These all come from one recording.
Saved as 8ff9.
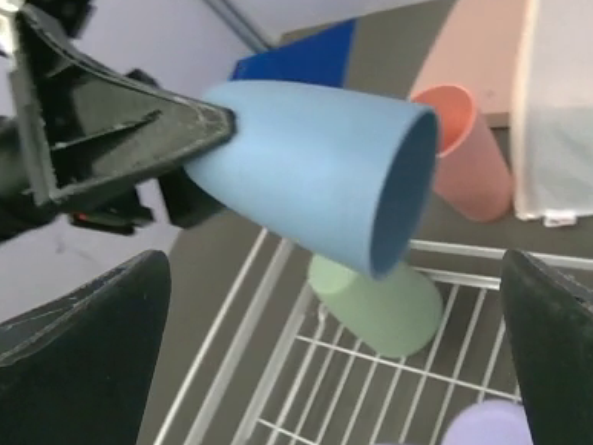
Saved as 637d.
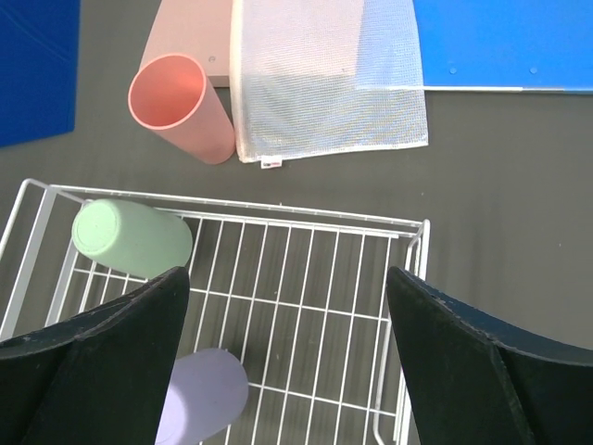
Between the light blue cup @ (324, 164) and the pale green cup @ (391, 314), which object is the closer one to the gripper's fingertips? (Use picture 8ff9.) light blue cup
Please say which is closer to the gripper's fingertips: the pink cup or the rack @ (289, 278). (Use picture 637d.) rack
